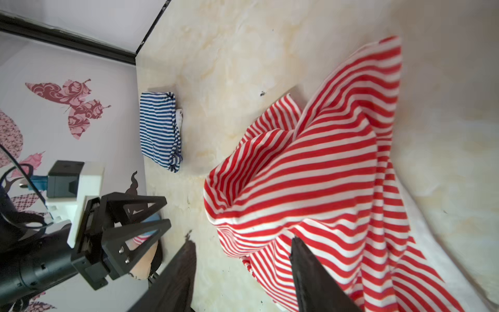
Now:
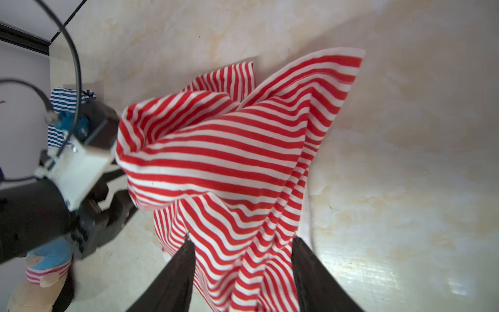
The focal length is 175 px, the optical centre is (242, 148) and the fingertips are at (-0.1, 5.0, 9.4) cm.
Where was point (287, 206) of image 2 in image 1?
[386, 205]
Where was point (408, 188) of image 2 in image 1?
out of view
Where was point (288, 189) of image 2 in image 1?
[379, 187]
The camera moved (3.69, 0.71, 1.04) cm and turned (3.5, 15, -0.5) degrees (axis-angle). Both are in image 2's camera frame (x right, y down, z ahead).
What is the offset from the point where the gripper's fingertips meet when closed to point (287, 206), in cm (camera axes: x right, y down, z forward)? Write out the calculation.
In image 1: (386, 205)
Lens distortion: small
Corrected for the turn = (386, 205) rotated by (-3.5, -15, 0.5) degrees = (323, 208)
Parallax in x = 323 - 287 = 36 px
Pixels from centre = 323 - 242 = 81 px
Depth = (focal length * move right - pixels from centre * move ahead) / parallax = (175 * 3.69 - 81 * 1.04) / 36 = (645.75 - 84.24) / 36 = 561.51 / 36 = 15.6 cm
Right of the camera: about 4.0 cm
Down from the camera: about 4.8 cm
From the fingertips = (right, down, depth) - fingertips = (4.0, 4.8, 15.6) - (-0.1, 5.0, 9.4) = (4.1, -0.2, 6.2) cm
Between the fingers? no
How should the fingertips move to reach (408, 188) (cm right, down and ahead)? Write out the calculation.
In image 1: out of view, so can't triangulate
Depth: about 13.2 cm
Right of the camera: about 12.6 cm
Down from the camera: about 2.8 cm
From the fingertips = (right, down, depth) - fingertips = (12.6, 2.8, 13.2) - (-0.1, 5.0, 9.4) = (12.7, -2.2, 3.8) cm
Between the fingers? no
